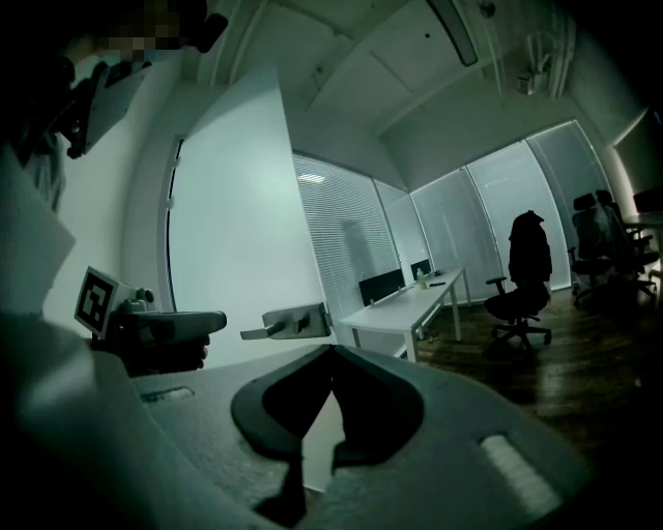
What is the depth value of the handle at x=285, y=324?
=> Roughly 12.7in.
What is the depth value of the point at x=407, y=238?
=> Roughly 84.2in.
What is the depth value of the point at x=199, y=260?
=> Roughly 28.0in.
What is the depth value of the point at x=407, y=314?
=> Roughly 35.4in.
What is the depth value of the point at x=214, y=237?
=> Roughly 30.7in.
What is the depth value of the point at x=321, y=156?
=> Roughly 55.9in.
